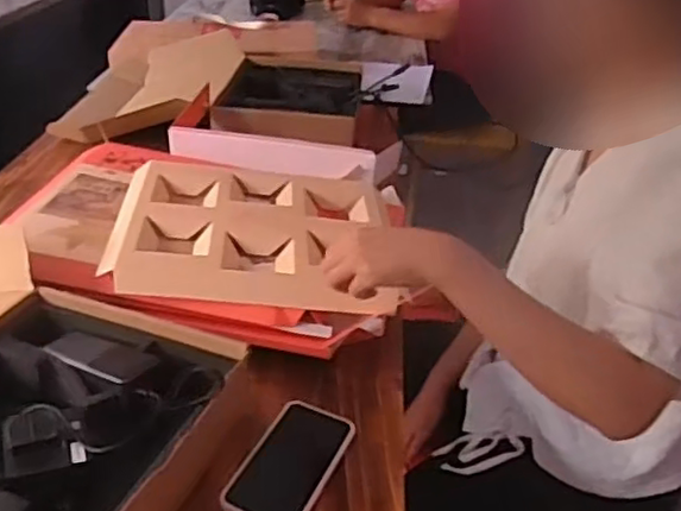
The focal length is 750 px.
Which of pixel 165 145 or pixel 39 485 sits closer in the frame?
pixel 39 485

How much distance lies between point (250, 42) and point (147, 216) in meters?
0.931

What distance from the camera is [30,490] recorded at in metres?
0.617

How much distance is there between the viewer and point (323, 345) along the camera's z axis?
85.1cm

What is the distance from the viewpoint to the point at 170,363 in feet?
2.401

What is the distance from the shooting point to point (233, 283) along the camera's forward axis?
35.65 inches

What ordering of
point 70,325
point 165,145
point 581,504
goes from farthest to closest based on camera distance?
point 165,145, point 581,504, point 70,325

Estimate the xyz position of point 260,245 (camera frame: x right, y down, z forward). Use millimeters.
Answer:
(-104, -13, 970)

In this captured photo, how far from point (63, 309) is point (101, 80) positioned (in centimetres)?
104.2

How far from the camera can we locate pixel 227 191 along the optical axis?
1.078 m

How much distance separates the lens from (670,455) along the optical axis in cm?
93.9

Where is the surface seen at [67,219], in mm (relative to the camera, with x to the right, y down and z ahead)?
(-365, -48, 975)

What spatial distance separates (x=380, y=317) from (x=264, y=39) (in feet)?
3.561

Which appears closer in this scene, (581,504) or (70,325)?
(70,325)

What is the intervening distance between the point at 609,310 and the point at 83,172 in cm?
74.5

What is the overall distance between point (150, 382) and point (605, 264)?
475 millimetres

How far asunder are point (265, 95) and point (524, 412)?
0.854 metres

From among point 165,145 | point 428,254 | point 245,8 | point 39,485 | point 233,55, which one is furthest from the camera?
point 245,8

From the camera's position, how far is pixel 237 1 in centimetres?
270.8

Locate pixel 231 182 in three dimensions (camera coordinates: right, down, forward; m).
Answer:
(-0.162, -0.108, 1.094)

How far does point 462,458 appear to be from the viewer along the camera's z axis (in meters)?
1.040

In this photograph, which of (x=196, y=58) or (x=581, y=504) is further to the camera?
(x=196, y=58)

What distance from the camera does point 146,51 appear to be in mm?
1780
